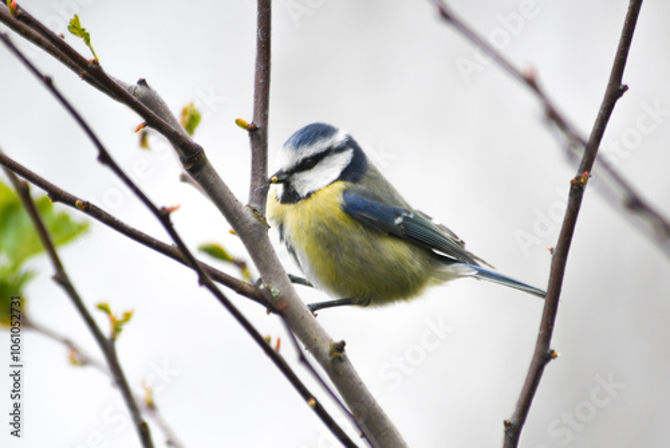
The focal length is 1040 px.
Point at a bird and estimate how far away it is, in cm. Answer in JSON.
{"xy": [361, 226], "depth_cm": 38.2}
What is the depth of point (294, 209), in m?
0.376
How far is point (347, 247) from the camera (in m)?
0.375
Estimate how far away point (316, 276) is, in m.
0.371
